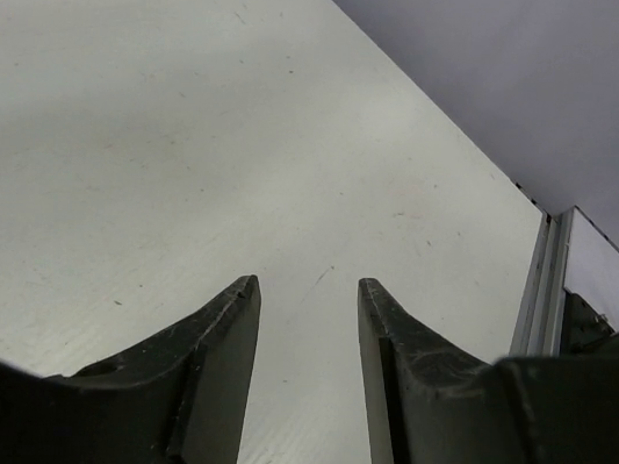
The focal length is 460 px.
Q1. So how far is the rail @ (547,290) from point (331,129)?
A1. ~28.5cm

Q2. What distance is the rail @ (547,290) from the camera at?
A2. ~47.0cm

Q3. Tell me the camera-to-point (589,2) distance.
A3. ~49.6cm

